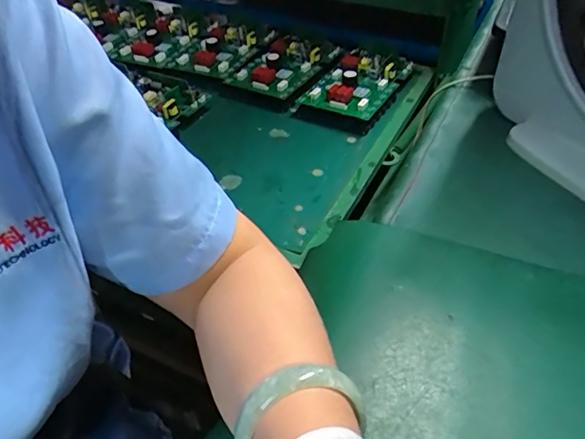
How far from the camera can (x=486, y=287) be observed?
0.37m

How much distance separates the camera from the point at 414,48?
34.16 inches

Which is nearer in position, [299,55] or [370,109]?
[370,109]

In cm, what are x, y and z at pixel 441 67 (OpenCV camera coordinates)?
(24.7, -25.1, 79.2)

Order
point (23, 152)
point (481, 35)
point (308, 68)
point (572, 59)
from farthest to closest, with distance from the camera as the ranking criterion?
point (308, 68) → point (481, 35) → point (572, 59) → point (23, 152)

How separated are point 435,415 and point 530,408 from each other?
0.209 ft

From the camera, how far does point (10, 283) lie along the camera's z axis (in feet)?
0.80

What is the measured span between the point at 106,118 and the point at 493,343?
0.29 metres

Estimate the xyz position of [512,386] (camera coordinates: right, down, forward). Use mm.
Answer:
(143, 109, 311)

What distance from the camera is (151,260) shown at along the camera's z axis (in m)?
0.30

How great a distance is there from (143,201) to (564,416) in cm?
29.0

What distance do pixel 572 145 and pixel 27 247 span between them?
0.48 m

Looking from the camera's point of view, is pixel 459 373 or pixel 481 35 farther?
pixel 481 35

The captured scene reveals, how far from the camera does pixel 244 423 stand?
234mm

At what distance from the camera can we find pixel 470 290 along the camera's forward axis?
367mm

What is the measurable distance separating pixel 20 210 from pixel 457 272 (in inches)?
11.93

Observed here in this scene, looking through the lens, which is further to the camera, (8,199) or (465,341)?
(465,341)

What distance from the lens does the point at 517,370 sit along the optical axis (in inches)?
12.52

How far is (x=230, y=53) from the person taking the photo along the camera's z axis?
33.34 inches

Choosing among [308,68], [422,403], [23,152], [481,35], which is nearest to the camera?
[23,152]

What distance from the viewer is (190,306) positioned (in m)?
0.35

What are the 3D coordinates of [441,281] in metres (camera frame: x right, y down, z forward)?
(0.116, 0.048, 0.373)

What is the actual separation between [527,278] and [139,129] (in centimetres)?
30.4
